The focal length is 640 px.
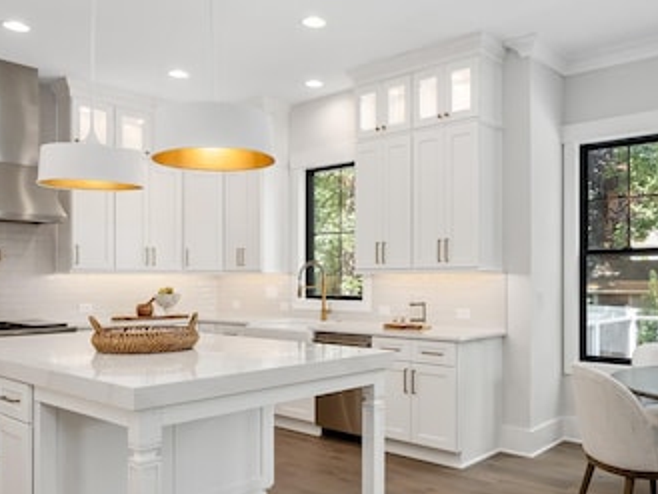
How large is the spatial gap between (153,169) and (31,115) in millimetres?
1171

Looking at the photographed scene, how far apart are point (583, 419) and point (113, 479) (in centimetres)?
218

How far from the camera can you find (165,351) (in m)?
3.01

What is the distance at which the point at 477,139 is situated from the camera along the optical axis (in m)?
4.47

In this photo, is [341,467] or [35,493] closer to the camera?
[35,493]

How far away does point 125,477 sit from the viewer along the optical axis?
2.97m

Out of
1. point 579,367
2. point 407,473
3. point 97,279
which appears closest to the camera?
point 579,367

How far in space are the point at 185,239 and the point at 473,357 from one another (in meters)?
3.23

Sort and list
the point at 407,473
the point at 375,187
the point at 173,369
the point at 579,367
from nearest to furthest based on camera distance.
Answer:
1. the point at 173,369
2. the point at 579,367
3. the point at 407,473
4. the point at 375,187

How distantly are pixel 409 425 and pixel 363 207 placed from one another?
69.6 inches

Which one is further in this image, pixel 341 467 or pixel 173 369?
pixel 341 467

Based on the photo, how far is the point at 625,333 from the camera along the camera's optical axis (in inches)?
181

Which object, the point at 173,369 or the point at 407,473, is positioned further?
the point at 407,473

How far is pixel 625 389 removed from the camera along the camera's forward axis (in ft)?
9.10

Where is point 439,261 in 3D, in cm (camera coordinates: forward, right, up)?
(467, 82, -11)

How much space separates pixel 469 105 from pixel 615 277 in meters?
1.71

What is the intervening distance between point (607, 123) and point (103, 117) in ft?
13.8

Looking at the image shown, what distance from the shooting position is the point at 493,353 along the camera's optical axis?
452 centimetres

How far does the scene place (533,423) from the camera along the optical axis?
4.44m

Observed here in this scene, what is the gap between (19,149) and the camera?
210 inches

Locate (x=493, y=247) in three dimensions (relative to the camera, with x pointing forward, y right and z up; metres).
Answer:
(4.57, 1.20, 0.00)

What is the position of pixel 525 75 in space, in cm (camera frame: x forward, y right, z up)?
(453, 142, 124)

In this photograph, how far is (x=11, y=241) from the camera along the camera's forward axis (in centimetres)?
573
